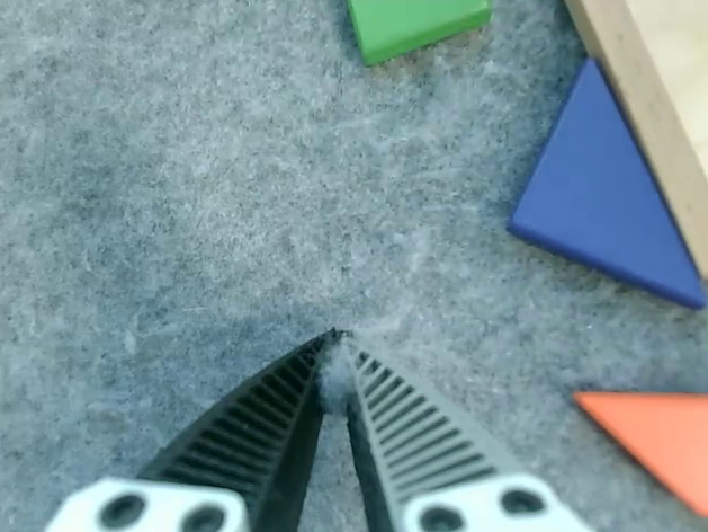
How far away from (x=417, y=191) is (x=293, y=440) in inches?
2.82

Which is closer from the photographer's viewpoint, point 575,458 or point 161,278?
point 575,458

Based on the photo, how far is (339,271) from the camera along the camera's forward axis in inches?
5.38

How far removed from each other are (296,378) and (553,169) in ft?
0.251

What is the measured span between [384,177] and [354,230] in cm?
1.6

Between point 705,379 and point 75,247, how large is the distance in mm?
170

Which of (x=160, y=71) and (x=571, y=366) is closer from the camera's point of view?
(x=571, y=366)

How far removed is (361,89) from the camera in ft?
0.462

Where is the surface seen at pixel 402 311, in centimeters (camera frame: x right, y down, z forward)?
(1.3, 1.2, 13.3)

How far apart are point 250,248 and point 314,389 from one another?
48 millimetres

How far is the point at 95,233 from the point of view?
0.151m

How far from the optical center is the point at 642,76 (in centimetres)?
11.9

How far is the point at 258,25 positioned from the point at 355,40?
29 mm

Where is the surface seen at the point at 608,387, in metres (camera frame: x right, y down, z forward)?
(0.061, 0.029, 0.122)

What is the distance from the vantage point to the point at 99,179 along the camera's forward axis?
0.152m

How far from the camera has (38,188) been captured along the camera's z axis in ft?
0.511

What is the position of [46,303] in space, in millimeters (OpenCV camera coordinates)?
(-91, 11, 151)

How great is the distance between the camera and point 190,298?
5.64 inches

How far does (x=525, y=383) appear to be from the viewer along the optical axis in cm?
12.5

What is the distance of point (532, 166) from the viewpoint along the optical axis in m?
0.130

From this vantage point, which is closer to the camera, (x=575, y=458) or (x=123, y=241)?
(x=575, y=458)
